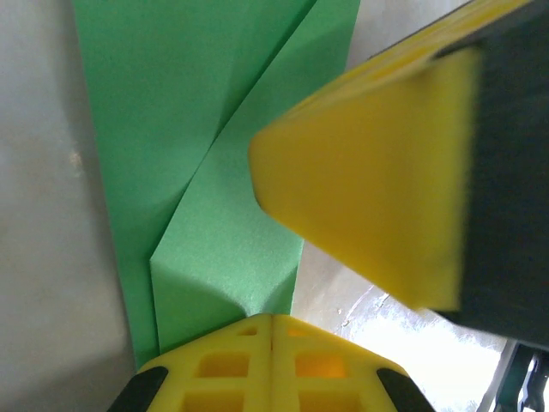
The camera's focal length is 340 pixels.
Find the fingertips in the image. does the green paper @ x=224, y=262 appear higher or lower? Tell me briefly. In the image, the green paper @ x=224, y=262 appears higher than the fingertips.
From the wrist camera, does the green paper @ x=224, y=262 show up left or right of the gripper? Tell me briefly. Left, as far as I can tell.
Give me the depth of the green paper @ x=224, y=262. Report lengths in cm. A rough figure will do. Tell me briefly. Roughly 8 centimetres from the viewpoint.
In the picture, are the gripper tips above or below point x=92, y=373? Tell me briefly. The gripper tips appear above point x=92, y=373 in the picture.
